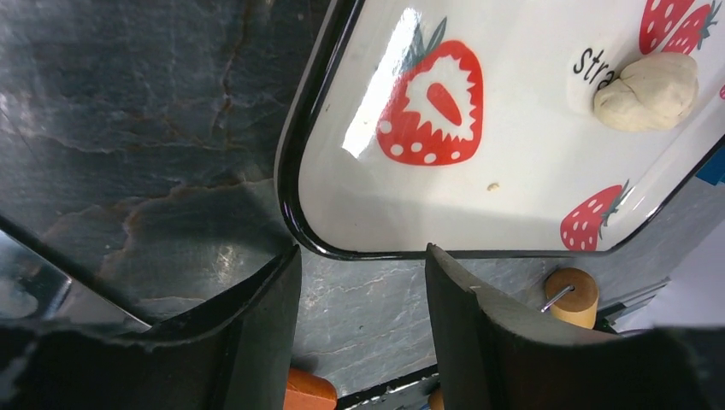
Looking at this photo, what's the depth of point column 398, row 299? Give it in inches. Somewhere near 8.6 in.
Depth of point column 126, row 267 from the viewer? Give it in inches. 4.6 in or so.
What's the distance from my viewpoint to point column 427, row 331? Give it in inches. It's about 10.6 in away.
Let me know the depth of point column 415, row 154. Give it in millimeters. I'd say 147 mm.
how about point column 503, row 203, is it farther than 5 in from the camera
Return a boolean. true
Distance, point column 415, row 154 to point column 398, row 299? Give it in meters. About 0.104 m, straight-line.
